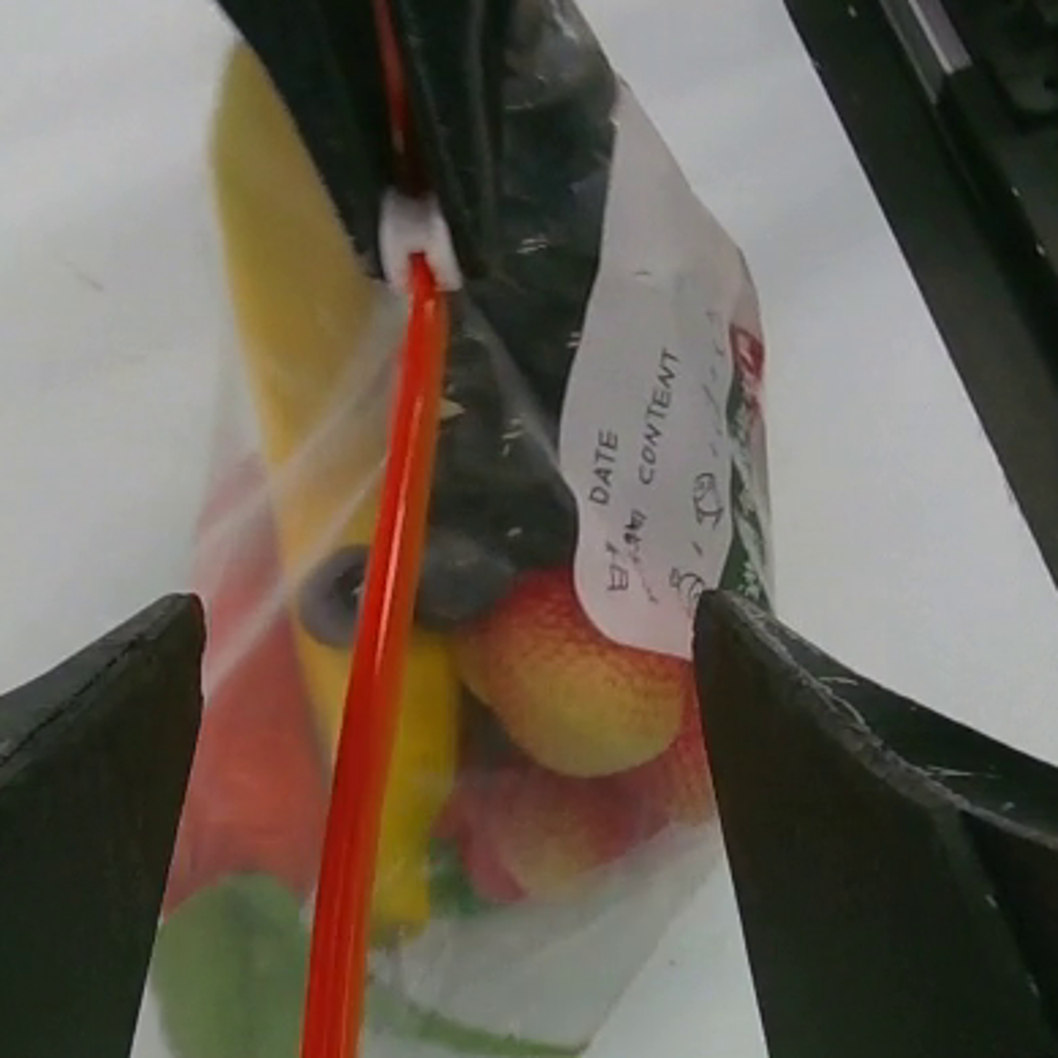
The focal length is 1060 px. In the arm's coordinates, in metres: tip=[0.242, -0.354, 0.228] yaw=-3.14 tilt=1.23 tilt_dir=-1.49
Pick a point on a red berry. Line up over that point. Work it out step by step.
Red berry: at (575, 667)
Where the gripper would land: (501, 658)
Gap right in the picture ~ 0.012 m
Gap up in the picture ~ -0.002 m
Picture right, in the arm's axes = (cos(yaw), sin(yaw)) = (cos(-3.14), sin(-3.14)) = (-1.000, -0.002)
Picture up, in the arm's axes = (-sin(yaw), cos(yaw)) = (0.002, -1.000)
Move = gap right * picture right + gap up * picture up = 0.012 * (-1.000, -0.002) + (-0.002) * (0.002, -1.000) = (-0.012, 0.002) m
New position = tip + move = (0.242, -0.354) + (-0.012, 0.002) = (0.230, -0.352) m
Distance to move = sqrt((-0.012)**2 + 0.002**2) = 0.012 m
Already lined up (within 0.02 m)? 0.012 < 0.02, so yes
